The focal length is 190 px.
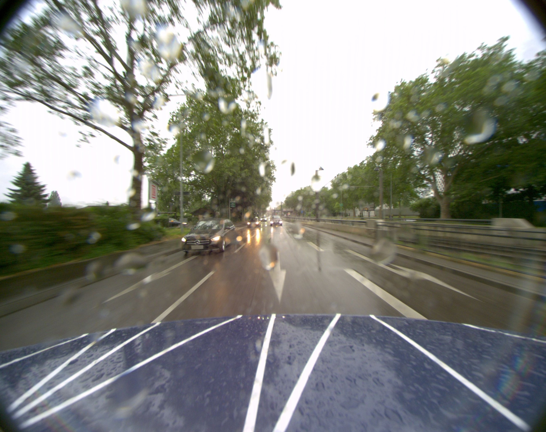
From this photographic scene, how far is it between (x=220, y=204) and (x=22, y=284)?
36.2 m

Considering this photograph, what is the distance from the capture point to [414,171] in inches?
1519

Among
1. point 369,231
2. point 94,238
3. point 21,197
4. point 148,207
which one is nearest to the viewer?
point 94,238

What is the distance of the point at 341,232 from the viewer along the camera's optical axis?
1517 cm

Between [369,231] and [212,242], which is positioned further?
[369,231]

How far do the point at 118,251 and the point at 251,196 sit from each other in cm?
3865

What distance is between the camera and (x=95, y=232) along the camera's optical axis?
7691 millimetres

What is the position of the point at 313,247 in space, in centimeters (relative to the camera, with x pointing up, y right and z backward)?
(-151, 207, -1009)

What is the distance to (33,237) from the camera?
20.4 feet

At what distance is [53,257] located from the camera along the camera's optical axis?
6.37m

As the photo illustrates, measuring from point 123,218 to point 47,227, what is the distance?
8.80 ft

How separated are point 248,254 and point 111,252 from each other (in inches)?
234

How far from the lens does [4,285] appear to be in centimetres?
487

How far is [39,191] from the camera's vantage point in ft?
101

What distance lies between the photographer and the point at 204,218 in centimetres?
3506

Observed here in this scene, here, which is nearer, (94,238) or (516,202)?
(94,238)

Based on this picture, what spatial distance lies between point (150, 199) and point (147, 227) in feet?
36.6

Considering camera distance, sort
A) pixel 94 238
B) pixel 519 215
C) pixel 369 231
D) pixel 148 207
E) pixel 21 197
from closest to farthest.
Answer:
1. pixel 94 238
2. pixel 369 231
3. pixel 148 207
4. pixel 519 215
5. pixel 21 197

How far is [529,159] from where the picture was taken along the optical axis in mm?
22553

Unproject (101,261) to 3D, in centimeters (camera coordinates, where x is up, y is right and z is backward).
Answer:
(-167, -677, -752)

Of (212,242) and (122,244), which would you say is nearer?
(212,242)

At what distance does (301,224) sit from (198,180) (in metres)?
20.9

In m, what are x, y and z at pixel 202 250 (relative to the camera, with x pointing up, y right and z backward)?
(-1.35, -3.00, -7.99)
